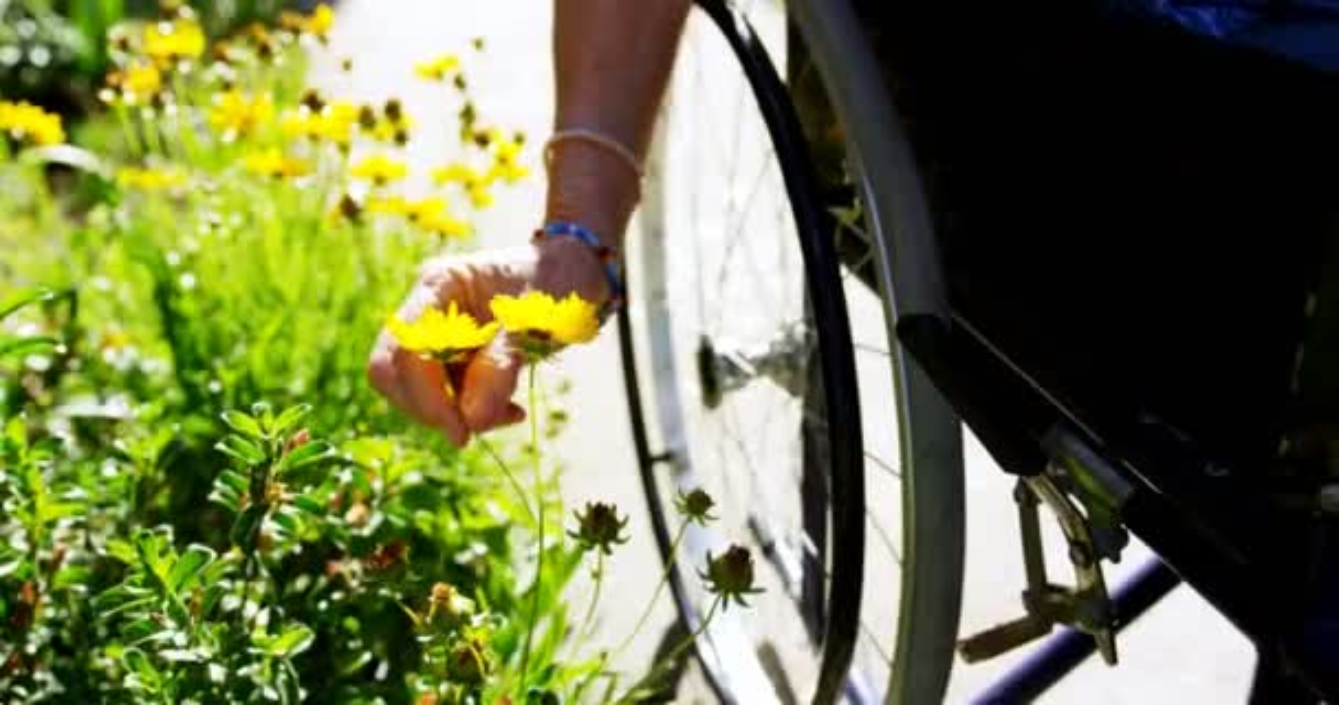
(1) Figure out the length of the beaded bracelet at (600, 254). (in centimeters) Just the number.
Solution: 6
